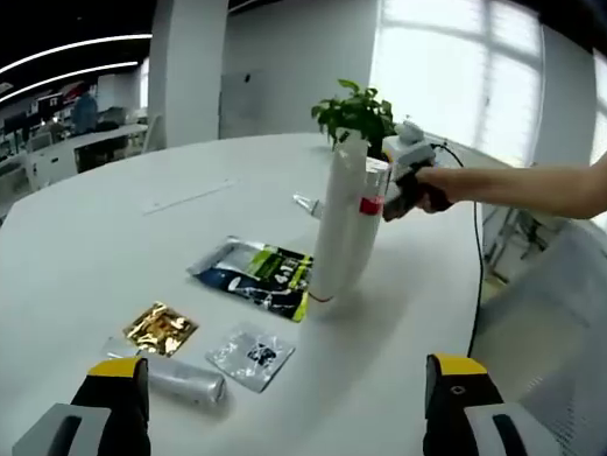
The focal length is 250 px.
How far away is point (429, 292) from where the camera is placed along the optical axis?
1.062 feet

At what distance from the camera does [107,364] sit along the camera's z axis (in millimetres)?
67

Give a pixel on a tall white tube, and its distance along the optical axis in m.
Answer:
(337, 225), 0.203 m

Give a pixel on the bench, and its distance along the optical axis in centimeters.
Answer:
(84, 246), 30.4 centimeters

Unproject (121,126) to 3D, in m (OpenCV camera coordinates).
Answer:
(-2.087, -1.248, 2.137)

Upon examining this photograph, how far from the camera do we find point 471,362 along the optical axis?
80 mm

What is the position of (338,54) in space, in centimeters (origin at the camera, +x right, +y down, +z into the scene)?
(40.9, -189.3, 218.6)

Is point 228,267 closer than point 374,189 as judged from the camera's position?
No

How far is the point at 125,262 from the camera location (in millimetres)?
293

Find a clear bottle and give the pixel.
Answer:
(181,380)

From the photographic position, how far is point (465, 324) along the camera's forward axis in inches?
10.60

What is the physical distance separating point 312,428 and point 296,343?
9.3cm

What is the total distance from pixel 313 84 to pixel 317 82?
5.2cm

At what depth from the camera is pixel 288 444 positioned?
13.8cm

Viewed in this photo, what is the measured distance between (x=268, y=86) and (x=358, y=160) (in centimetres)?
317.9

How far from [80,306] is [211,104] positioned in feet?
9.794

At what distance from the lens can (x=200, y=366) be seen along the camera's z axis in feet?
0.621

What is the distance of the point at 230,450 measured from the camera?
4.94 inches

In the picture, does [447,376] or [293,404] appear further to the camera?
[293,404]

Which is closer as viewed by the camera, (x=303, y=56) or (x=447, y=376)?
(x=447, y=376)
